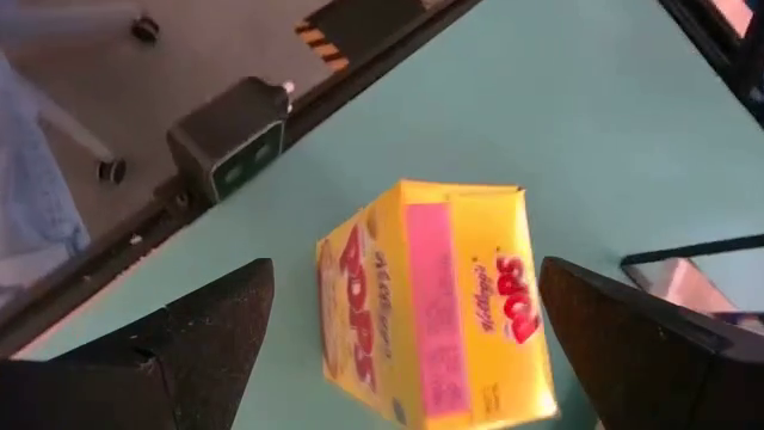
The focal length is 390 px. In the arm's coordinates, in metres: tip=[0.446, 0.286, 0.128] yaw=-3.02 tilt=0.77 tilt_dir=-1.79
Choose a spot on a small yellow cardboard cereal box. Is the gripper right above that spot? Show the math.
Small yellow cardboard cereal box: pixel (436, 303)
Going straight down, the gripper lands at: (420, 282)
Gap right in the image ≈ -0.003 m
Gap up in the image ≈ -0.008 m
Image right, in the arm's axes = (cos(yaw), sin(yaw)) = (cos(-3.02), sin(-3.02)) = (-0.993, -0.121)
Image up, in the arm's axes = (-sin(yaw), cos(yaw)) = (0.121, -0.993)
Move = gap right * image right + gap up * image up = -0.003 * (-0.993, -0.121) + (-0.008) * (0.121, -0.993) = (0.002, 0.008) m
New position = tip + move = (0.446, 0.286) + (0.002, 0.008) = (0.448, 0.294) m
Distance to move = sqrt(0.002^2 + 0.008^2) = 0.008 m
Lined up (within 0.02 m)? 0.008 < 0.02, so yes
